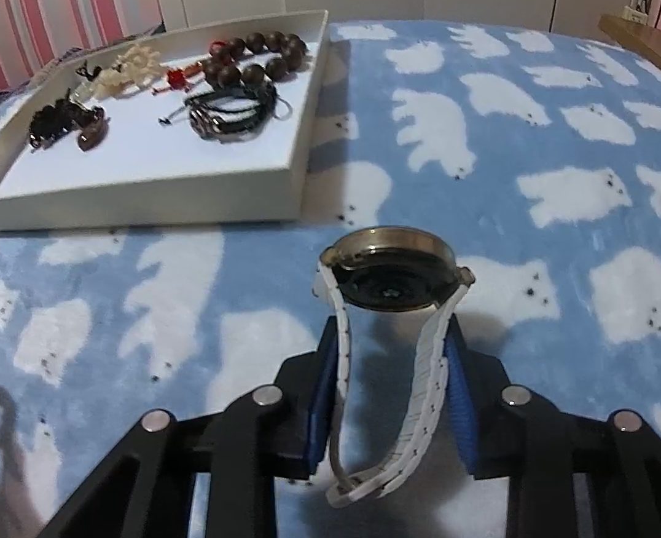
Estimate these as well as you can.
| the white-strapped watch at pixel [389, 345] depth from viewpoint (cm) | 14.7 |
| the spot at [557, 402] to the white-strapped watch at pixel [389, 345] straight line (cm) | 7.2 |
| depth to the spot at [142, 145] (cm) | 24.7 |
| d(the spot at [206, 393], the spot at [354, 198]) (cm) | 12.1 |
